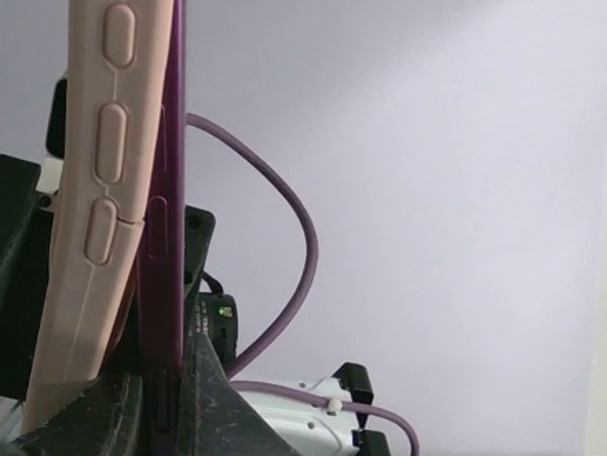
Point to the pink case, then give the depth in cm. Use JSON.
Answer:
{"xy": [97, 185], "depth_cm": 8.8}

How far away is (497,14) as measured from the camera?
33.86 inches

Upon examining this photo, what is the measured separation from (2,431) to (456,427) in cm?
67.0

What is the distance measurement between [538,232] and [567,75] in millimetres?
218

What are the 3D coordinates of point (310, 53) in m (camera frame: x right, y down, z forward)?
(0.004, -0.226, 0.802)

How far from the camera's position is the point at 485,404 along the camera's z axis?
0.959m

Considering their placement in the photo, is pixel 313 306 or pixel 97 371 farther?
pixel 313 306

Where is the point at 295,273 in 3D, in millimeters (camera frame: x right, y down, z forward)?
(-15, 63, 826)

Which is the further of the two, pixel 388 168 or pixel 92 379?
pixel 388 168

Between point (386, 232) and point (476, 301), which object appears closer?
point (386, 232)

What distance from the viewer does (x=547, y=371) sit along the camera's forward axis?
0.980 m

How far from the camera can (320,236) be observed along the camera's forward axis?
0.841 m

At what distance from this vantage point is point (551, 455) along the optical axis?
3.317 ft

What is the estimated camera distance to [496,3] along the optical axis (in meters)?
0.858

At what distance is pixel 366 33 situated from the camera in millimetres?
816

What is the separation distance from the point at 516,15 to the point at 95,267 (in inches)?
34.74

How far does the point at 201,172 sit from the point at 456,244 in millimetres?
381

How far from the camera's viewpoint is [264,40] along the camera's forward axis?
788 millimetres
